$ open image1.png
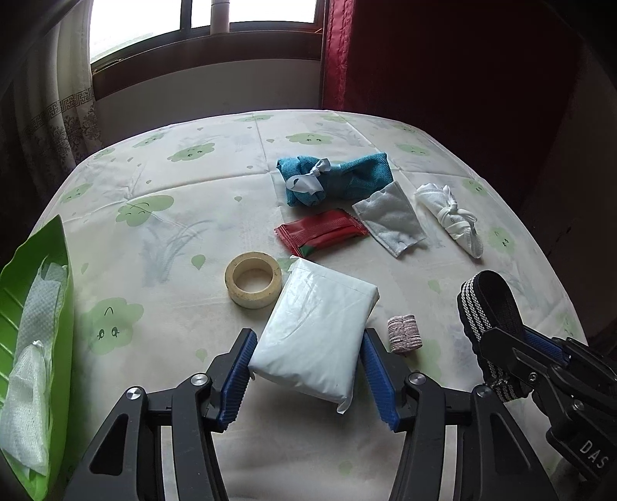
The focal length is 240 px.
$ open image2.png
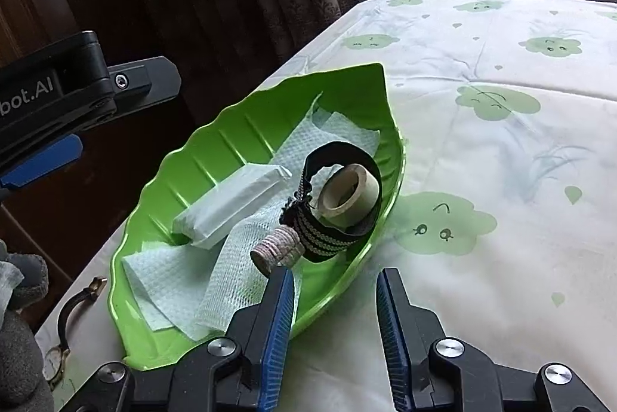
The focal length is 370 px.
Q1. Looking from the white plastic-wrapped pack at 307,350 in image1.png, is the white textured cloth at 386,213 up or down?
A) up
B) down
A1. A

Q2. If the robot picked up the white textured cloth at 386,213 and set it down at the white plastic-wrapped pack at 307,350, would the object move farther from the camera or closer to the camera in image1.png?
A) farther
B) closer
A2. B

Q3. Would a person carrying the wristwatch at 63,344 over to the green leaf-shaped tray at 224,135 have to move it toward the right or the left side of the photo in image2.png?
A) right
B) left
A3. A

